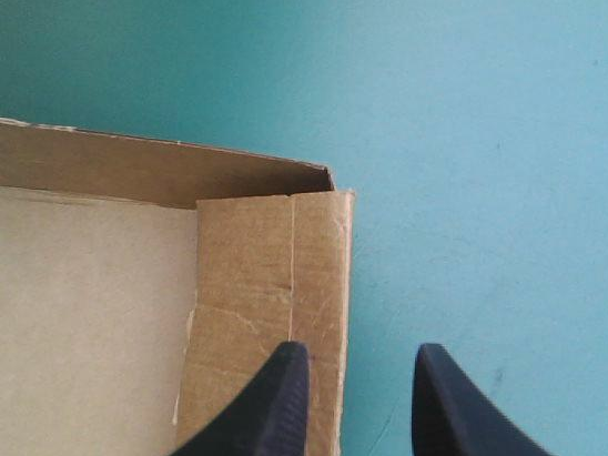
how far do I still have to push forward to be even with the box at column 161, row 263 -> About 6.8 inches
Side of the box at column 161, row 263 with respect to the end effector: left or right? -> Left
